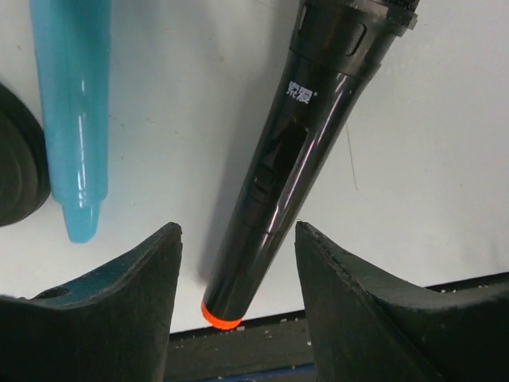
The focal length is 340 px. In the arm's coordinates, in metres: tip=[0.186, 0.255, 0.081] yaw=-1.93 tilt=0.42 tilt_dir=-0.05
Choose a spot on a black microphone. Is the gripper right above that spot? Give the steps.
Black microphone: at (347, 29)
Going straight down, the gripper lands at: (248, 190)
Error right in the image ≈ 0.038 m
Error up in the image ≈ 0.080 m
Image right, in the arm's axes = (cos(yaw), sin(yaw)) = (cos(-1.93), sin(-1.93)) = (-0.352, -0.936)
Image up, in the arm's axes = (-sin(yaw), cos(yaw)) = (0.936, -0.352)
Move = error right · image right + error up · image up = 0.038 · (-0.352, -0.936) + 0.080 · (0.936, -0.352) = (0.062, -0.064) m
New position = tip + move = (0.186, 0.255) + (0.062, -0.064) = (0.248, 0.191) m
Distance to move = √(0.062² + (-0.064)²) = 0.089 m
Lined up (within 0.02 m)? 0.089 ≥ 0.02, so no
